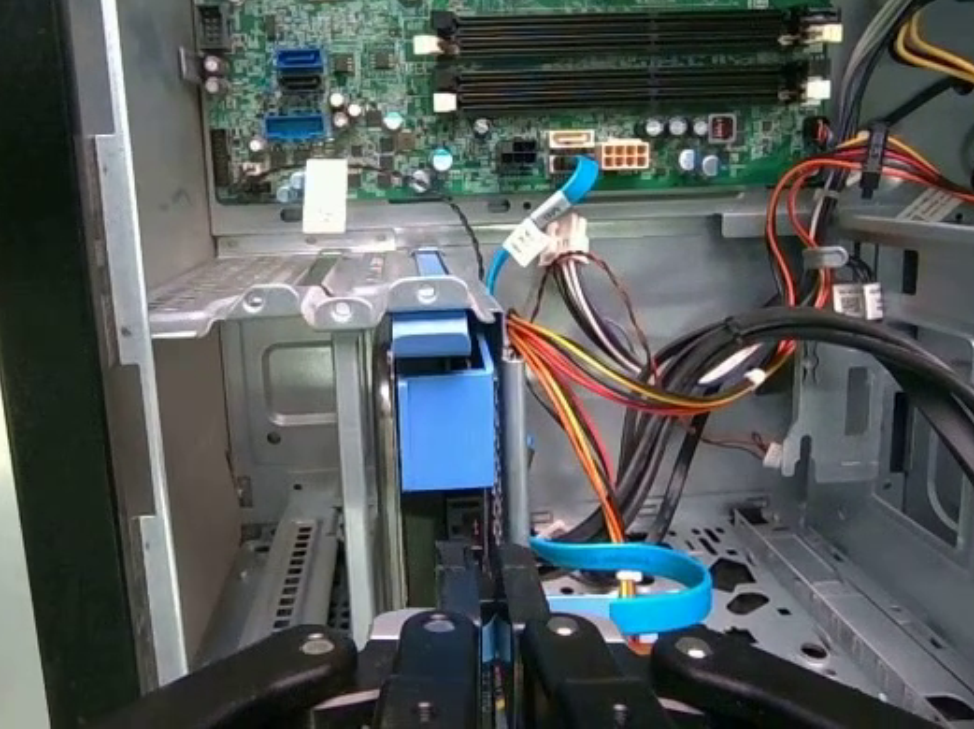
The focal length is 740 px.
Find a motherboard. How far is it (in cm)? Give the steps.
Position in the image: (460, 14)
Edge pixels: (196, 18), (828, 0)
Span in the image = sqrt((828 - 196)^2 + (18 - 0)^2) = 632 px
Physical span: about 24.4 cm
Distance = focal length * physical span / span in the image = 740 * 24.4 / 632 = 28.6 cm
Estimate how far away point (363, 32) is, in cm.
28.2
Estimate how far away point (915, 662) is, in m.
0.236
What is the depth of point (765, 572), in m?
0.292
